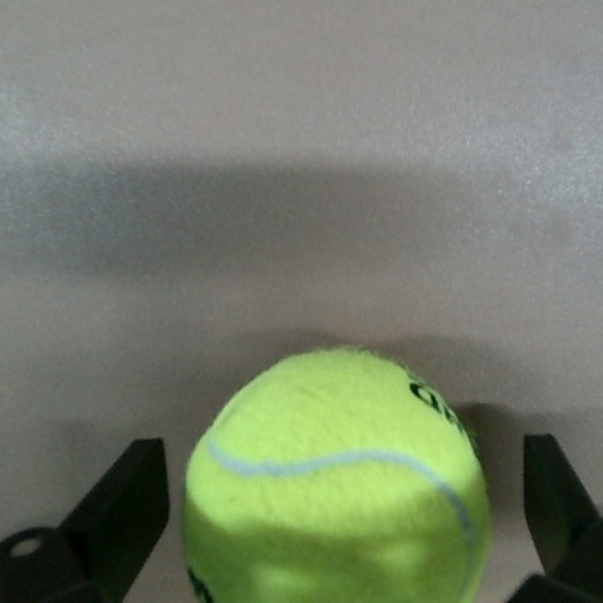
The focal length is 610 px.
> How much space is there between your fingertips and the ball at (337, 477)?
around 0.051 m
